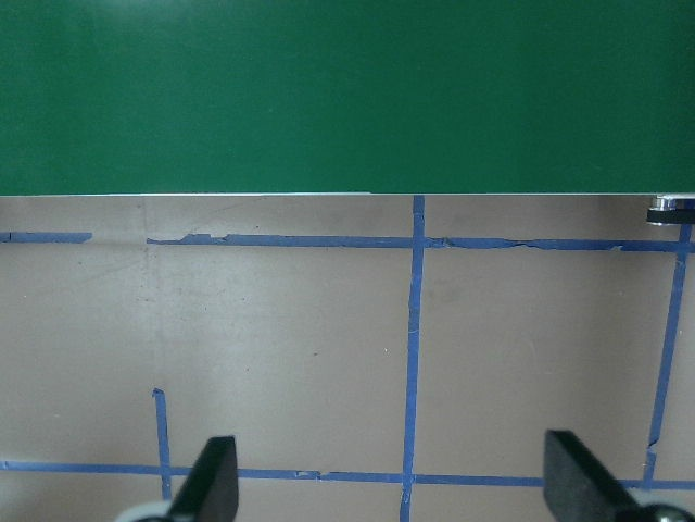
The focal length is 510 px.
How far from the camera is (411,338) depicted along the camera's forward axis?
476mm

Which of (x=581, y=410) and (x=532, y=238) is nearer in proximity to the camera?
(x=532, y=238)

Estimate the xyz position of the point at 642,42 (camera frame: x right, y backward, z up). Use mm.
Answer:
(205, -352, 153)

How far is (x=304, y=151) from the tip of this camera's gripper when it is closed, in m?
0.257

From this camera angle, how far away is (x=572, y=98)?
360mm

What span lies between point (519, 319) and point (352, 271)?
0.161 metres

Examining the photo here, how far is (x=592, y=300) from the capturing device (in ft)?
1.519

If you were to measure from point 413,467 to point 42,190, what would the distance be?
0.412m

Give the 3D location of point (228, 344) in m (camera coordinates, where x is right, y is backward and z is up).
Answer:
(-0.116, -0.483, -0.079)

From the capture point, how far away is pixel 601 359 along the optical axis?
474 millimetres

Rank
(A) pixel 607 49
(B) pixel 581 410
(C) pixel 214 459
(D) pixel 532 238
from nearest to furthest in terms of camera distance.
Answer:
1. (C) pixel 214 459
2. (A) pixel 607 49
3. (D) pixel 532 238
4. (B) pixel 581 410

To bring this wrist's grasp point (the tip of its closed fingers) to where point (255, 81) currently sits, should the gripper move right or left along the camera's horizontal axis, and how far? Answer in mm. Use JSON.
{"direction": "left", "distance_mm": 79}

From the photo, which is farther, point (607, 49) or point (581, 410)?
point (581, 410)

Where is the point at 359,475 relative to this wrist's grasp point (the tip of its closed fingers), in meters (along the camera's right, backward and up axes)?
(-0.001, -0.347, -0.158)

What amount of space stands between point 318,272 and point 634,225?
28.5 cm

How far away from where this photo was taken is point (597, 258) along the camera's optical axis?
45.5 centimetres

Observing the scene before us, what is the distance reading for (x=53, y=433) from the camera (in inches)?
20.01

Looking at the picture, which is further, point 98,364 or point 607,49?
point 98,364

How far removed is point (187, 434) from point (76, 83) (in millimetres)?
334

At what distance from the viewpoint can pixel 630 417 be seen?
48.5cm

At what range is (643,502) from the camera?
1.649 feet

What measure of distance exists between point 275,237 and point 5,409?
0.329m

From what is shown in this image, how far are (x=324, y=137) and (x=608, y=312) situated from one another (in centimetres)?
30.7

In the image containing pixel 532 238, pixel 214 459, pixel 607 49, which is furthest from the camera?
pixel 532 238

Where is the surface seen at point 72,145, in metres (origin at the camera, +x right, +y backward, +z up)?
(-0.207, -0.377, 0.087)

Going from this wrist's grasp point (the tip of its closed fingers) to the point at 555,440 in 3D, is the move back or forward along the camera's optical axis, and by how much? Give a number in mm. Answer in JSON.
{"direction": "back", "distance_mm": 23}

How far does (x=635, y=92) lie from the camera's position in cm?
35.7
